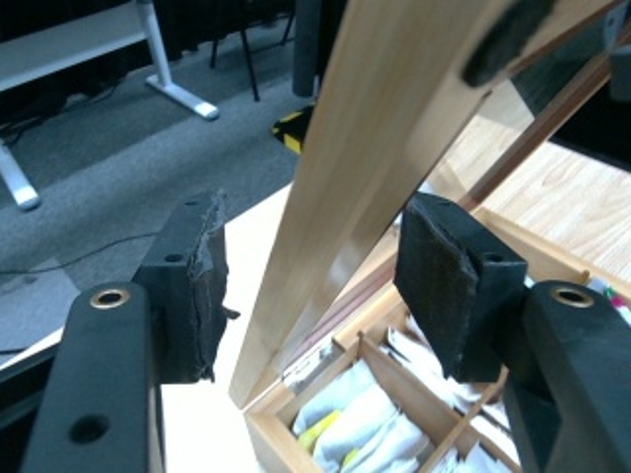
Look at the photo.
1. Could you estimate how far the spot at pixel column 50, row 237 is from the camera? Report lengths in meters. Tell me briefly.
It's about 1.31 m away.
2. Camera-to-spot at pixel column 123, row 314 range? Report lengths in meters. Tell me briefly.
Around 0.07 m.
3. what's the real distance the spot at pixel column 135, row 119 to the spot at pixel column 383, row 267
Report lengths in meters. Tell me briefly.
1.81 m or so.
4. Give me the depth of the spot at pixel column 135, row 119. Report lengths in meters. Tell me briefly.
About 1.80 m from the camera.
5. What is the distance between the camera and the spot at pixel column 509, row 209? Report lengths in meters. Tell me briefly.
That's 0.44 m.
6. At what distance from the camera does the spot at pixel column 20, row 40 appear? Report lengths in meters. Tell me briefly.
Close to 1.48 m.
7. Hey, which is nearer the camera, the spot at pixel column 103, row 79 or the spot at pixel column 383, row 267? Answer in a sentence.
The nearer one is the spot at pixel column 383, row 267.
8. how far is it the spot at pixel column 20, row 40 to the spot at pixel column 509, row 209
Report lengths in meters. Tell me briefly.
Just about 1.79 m.
